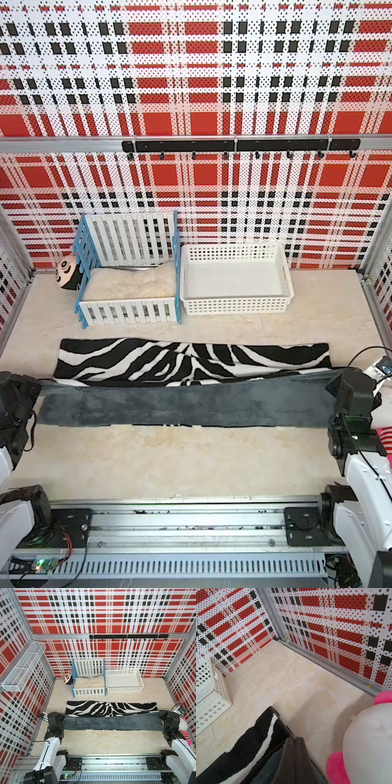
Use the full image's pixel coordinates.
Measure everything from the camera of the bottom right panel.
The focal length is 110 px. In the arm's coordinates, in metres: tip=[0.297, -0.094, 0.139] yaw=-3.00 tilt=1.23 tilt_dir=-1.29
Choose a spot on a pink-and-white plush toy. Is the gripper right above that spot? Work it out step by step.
Pink-and-white plush toy: at (390, 740)
Spot straight below the gripper: (320, 770)
Gap right in the image ~ 0.088 m
Gap up in the image ~ 0.011 m
Image right, in the arm's axes = (cos(yaw), sin(yaw)) = (cos(-3.00), sin(-3.00)) = (-0.990, -0.141)
Image up, in the arm's axes = (-sin(yaw), cos(yaw)) = (0.141, -0.990)
Move = gap right * image right + gap up * image up = 0.088 * (-0.990, -0.141) + 0.011 * (0.141, -0.990) = (-0.086, -0.023) m
New position = tip + move = (0.297, -0.094) + (-0.086, -0.023) = (0.211, -0.117) m
Distance to move = sqrt((-0.086)**2 + (-0.023)**2) = 0.089 m
Lined up (within 0.02 m)? 0.089 >= 0.02, so no
